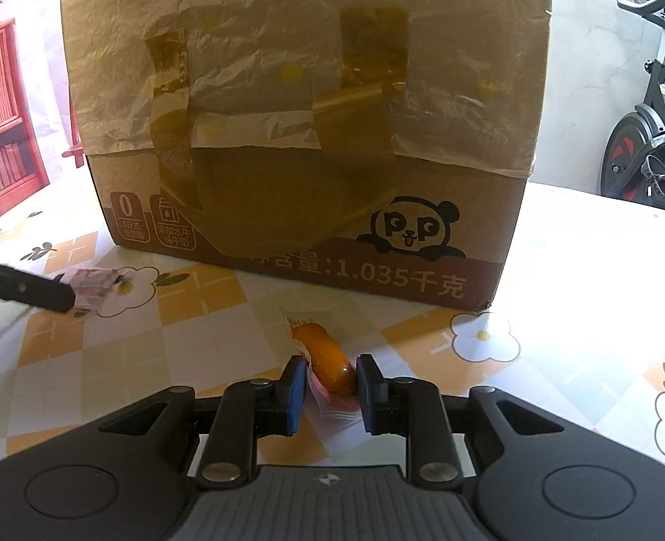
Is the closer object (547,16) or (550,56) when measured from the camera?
(547,16)

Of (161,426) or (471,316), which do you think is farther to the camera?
(471,316)

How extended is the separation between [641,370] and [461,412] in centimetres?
15.3

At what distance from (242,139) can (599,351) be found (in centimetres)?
22.3

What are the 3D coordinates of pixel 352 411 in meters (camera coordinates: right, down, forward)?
(0.008, 0.054, 0.135)

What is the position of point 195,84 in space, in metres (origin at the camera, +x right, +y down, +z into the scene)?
(-0.070, -0.096, 0.164)

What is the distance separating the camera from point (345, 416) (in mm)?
138

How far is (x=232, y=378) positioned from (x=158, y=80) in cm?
16.4

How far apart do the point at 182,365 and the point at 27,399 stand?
10.4 cm

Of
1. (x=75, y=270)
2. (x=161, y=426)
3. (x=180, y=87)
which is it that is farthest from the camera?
(x=75, y=270)

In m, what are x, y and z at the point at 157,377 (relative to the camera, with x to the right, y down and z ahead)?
(-0.089, 0.054, 0.168)

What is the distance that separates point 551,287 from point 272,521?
0.229 metres

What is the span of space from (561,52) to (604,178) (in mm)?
527

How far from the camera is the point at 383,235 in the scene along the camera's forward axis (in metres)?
0.187

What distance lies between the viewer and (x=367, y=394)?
0.328 feet

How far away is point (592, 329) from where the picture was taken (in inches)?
7.01

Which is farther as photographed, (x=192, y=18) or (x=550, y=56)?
(x=550, y=56)

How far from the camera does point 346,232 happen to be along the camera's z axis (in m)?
0.193

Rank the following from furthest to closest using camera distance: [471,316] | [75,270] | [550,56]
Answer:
1. [550,56]
2. [75,270]
3. [471,316]

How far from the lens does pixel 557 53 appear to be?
106.4 centimetres

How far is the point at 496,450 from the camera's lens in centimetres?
6.4

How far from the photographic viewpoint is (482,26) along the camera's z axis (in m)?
0.115

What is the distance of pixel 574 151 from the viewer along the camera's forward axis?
1.257 meters
